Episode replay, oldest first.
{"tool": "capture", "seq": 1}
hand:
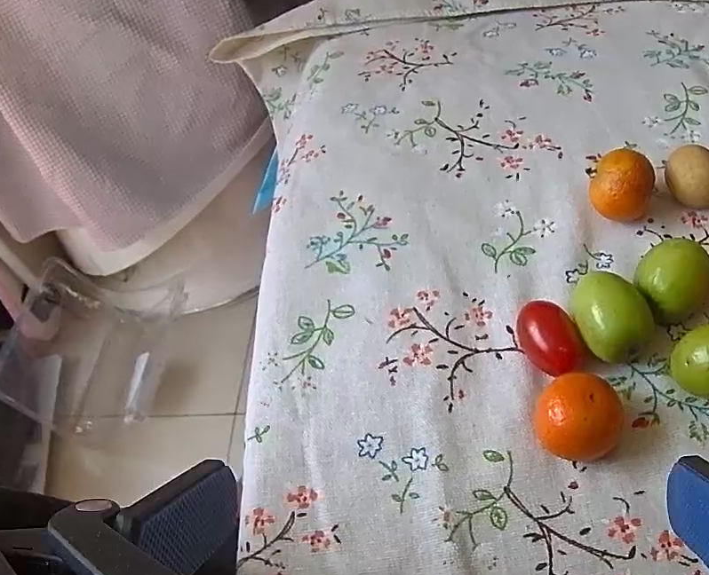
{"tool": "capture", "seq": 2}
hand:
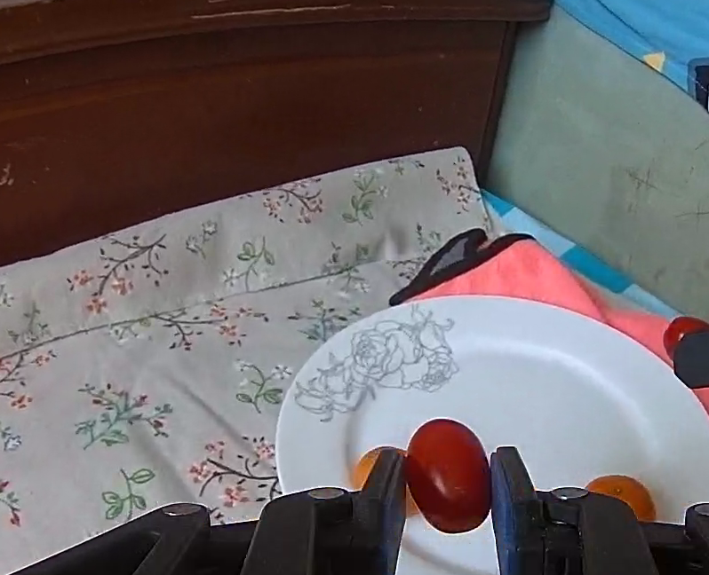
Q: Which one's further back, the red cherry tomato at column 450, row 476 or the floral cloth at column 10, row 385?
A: The floral cloth.
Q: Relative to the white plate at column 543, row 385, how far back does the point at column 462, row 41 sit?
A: About 134 mm.
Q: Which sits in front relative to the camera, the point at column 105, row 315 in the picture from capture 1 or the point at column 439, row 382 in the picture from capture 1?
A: The point at column 439, row 382 in the picture from capture 1.
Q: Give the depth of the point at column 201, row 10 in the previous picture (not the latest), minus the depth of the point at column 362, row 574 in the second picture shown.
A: 405 mm.
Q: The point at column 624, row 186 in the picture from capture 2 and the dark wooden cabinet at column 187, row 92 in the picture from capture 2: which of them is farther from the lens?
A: The point at column 624, row 186 in the picture from capture 2.
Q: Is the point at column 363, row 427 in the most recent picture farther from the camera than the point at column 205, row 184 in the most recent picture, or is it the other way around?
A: The point at column 205, row 184 in the most recent picture.
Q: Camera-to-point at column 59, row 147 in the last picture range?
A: About 340 mm.
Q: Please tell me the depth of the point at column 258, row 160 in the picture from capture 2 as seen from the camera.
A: About 417 mm.
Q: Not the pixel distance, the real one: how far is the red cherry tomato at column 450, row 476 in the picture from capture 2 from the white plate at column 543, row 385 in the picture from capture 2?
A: About 202 mm.
